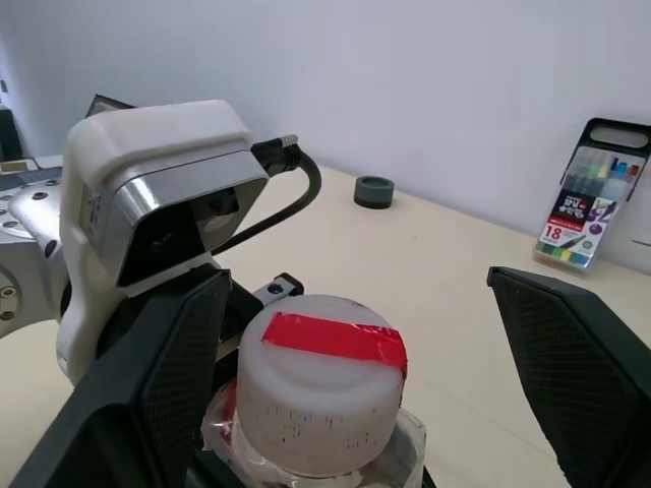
What is the distance between the camera and the spot at <590, 279>?
Approximately 19.1 inches.
i need the depth for the still-fitted cap at <320, 381>
Close to 3.4 inches.
How far do you reckon the still-fitted cap at <320, 381> is from the spot at <367, 160>?
It's about 25.8 inches.
Checking: how far is the spot at <629, 223> from the spot at <194, 437>?
~23.3 inches
Report the depth value at the spot at <594, 212>.
Its depth is about 18.6 inches.
From the camera's point of view, is the spot at <367, 160> more than 60 inches away?
No.
The spot at <194, 437> is how far from the camera?
Its depth is about 3.0 inches.
Is the spot at <146, 184> more distant from the camera than 6 inches?
No.
